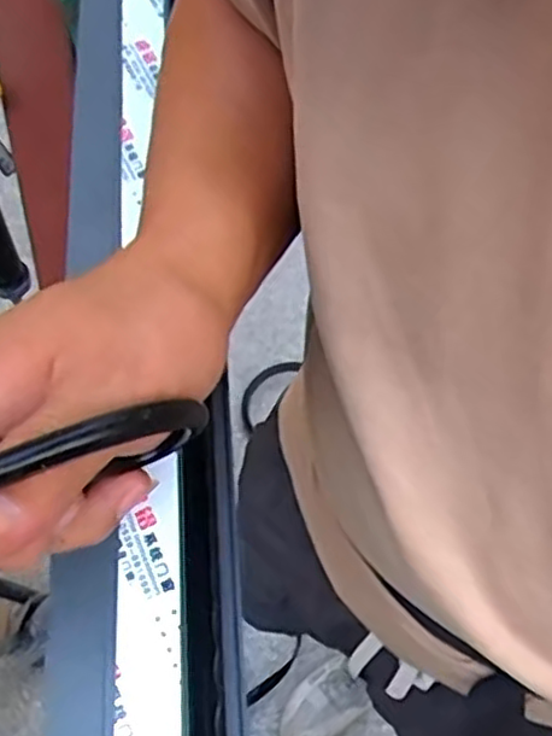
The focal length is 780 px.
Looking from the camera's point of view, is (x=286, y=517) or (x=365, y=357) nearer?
(x=365, y=357)

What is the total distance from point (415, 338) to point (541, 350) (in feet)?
0.172

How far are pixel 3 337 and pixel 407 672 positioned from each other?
1.581 feet

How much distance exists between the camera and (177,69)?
0.395 m

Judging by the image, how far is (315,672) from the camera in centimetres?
134.5

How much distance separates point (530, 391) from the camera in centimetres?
28.6

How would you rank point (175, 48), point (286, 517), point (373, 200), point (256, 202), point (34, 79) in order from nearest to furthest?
point (373, 200), point (256, 202), point (175, 48), point (286, 517), point (34, 79)

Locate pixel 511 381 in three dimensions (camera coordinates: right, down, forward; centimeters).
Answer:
(8.6, 0.6, 29.1)

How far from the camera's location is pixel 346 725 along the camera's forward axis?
1.326 meters

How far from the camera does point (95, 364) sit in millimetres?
230

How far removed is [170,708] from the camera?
269 millimetres

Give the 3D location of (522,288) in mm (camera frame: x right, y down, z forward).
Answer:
(82, -26, 269)

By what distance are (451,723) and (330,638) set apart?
122 millimetres

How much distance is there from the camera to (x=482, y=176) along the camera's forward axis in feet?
0.840

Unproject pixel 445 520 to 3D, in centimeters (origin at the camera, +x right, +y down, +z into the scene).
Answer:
(7.4, 6.7, 34.1)

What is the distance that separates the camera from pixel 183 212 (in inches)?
11.54

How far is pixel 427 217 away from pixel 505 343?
5.3cm

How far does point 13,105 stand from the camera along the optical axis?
842 millimetres

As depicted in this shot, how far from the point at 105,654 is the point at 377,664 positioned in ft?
1.339

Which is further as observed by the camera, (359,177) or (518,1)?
(359,177)

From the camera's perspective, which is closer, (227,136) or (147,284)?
(147,284)

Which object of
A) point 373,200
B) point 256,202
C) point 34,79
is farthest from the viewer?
point 34,79

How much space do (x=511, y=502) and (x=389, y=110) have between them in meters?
0.161
